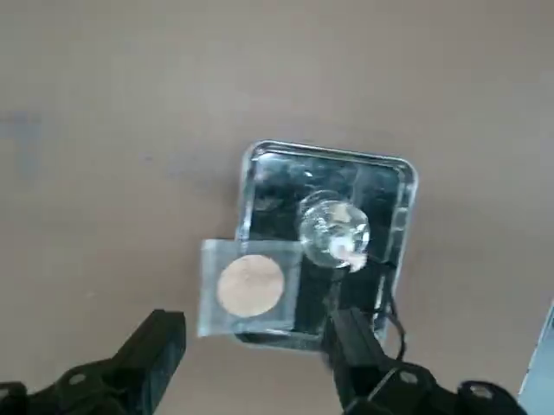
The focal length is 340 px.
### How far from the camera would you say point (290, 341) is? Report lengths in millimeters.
about 447 millimeters

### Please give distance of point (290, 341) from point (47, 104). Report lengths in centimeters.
about 42.6 centimeters

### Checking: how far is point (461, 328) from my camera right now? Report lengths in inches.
about 17.6 inches

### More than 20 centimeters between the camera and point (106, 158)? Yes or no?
yes

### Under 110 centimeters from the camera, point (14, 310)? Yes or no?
yes

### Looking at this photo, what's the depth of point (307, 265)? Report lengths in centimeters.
about 43.2 centimeters

